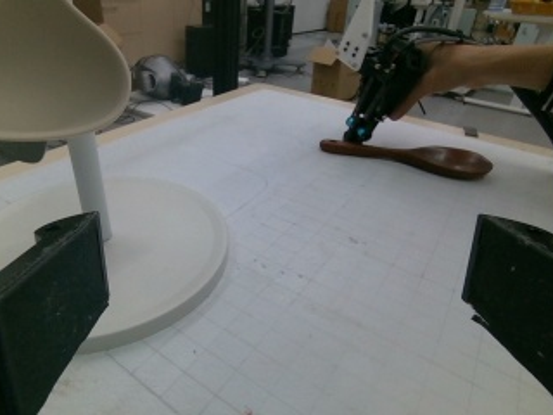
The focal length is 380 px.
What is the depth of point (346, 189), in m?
0.420
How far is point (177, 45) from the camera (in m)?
3.322
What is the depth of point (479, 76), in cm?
41.8
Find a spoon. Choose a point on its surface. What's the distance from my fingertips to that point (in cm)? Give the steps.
Where the fingertips would meet: pixel (279, 231), depth ≈ 11.4 cm
Spoon: pixel (450, 161), depth ≈ 46.7 cm
Forward = object depth − fingertip depth = 46.7 − 11.4 = 35.3 cm
Right of the fingertips ≈ 24.4 cm
Down from the fingertips ≈ -6.4 cm
Distance = √(forward² + right² + down²) = √(35.3² + 24.4² + (-6.4)²) = 43.4 cm
